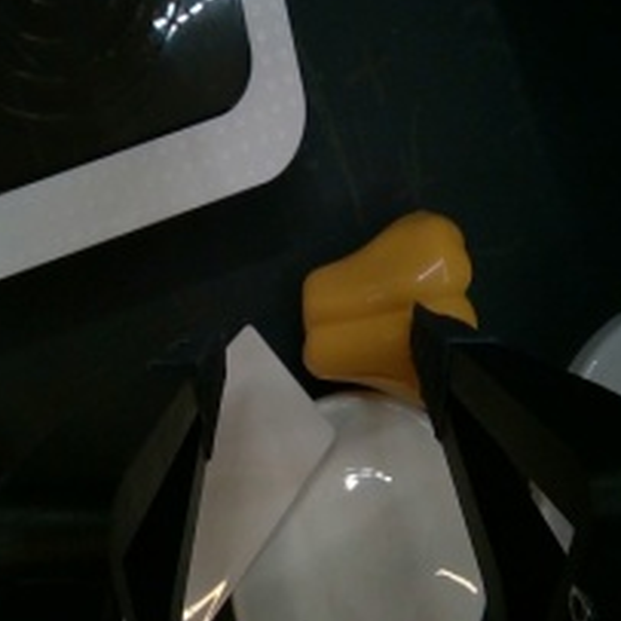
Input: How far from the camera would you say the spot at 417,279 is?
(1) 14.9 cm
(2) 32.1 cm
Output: 1
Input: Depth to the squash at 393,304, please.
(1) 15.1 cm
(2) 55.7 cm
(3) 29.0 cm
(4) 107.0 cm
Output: 1
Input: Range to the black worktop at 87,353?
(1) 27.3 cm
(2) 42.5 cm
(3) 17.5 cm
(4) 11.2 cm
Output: 3
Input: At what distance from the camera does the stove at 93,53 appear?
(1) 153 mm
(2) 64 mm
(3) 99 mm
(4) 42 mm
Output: 1
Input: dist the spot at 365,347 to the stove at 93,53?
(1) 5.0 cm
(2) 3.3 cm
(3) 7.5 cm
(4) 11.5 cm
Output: 4
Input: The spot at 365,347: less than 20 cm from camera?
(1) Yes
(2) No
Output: 1
